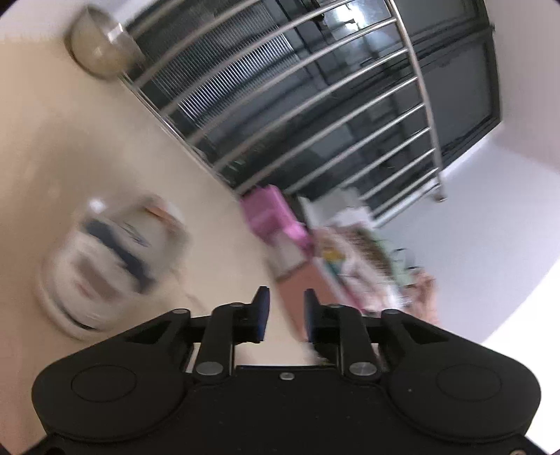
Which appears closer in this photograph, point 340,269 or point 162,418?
point 162,418

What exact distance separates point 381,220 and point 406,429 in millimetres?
1264

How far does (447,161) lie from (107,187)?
149.3cm

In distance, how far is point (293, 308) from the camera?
0.598 meters

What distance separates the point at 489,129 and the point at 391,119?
892 millimetres

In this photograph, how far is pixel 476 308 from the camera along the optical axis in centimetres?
84.1

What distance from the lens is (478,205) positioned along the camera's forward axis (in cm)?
105.8

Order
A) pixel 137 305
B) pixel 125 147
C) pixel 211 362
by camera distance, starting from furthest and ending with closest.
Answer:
pixel 125 147, pixel 137 305, pixel 211 362

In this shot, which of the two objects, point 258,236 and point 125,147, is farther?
point 258,236

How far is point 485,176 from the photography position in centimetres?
110.3

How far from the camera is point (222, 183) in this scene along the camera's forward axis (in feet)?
2.657

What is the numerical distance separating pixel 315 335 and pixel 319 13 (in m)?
0.802

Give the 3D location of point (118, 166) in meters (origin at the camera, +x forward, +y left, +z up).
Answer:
(0.327, 0.255, 0.099)

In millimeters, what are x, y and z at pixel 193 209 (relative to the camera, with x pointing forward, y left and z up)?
(499, 187, 45)

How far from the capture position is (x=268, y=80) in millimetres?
655

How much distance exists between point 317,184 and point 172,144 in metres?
0.544

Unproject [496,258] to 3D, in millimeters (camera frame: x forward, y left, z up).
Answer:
(891, -942, -120)

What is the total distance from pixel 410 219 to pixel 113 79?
1330 mm

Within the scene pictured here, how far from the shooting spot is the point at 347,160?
0.948 metres

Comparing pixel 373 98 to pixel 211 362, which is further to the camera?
pixel 373 98

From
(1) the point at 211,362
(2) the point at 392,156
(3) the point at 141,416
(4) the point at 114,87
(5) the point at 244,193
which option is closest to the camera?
(3) the point at 141,416

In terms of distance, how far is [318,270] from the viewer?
626mm

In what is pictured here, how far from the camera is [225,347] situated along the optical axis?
2.50 inches
